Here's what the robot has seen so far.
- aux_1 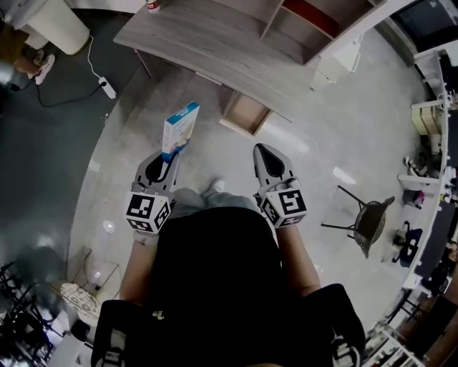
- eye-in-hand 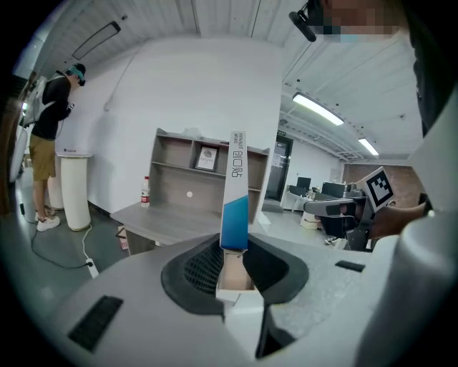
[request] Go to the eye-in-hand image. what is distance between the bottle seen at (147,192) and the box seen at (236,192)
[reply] 0.822 metres
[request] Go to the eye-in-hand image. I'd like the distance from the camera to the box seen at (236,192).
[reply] 0.102 metres
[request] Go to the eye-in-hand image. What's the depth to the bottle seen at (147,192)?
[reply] 0.654 metres
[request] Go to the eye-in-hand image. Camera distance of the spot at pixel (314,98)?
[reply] 1.484 metres
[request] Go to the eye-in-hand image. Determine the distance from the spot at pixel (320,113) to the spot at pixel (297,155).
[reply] 2.206 metres
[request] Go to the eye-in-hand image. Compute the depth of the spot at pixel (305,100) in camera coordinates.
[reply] 1.242 metres
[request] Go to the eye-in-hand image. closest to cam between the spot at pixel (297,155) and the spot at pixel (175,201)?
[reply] the spot at pixel (175,201)
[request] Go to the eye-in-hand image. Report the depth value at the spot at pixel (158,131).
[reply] 0.685 metres
